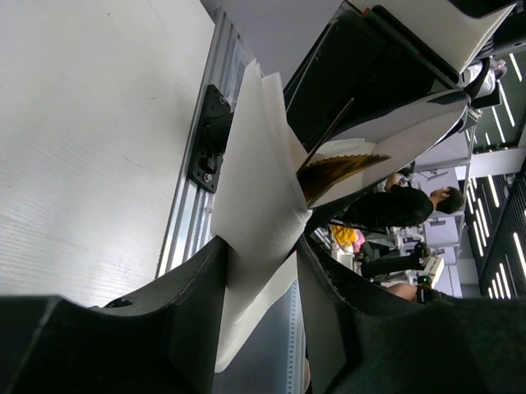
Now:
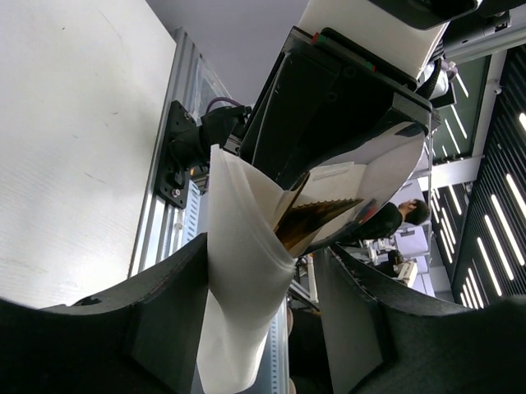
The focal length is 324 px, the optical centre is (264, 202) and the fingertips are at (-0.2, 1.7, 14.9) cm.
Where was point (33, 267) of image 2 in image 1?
[77, 245]
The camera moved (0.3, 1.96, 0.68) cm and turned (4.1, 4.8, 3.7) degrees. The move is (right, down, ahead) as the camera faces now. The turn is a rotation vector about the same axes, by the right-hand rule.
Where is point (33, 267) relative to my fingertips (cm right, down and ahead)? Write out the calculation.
Match in image 1: (77, 245)
Lens distortion: small
Without the rotation = (77, 245) rotated by (-4.1, -4.8, -3.7) degrees = (40, 286)
Shift in y = 286 - 267 = 19 px
Pixels from centre = 286 - 202 = 84 px
Depth = (focal length × move down - pixels from centre × move ahead) / shift = (324 × 1.96 - 84 × 0.68) / 19 = (635.04 - 57.12) / 19 = 577.92 / 19 = 30.4 cm
Right of the camera ≈ -22.1 cm
Down from the camera ≈ 6.2 cm
From the fingertips = (right, down, depth) - fingertips = (-22.1, 6.2, 30.4) - (-0.2, 1.7, 14.9) = (-21.9, 4.5, 15.5) cm
Would closing now pinch that exact spot? no
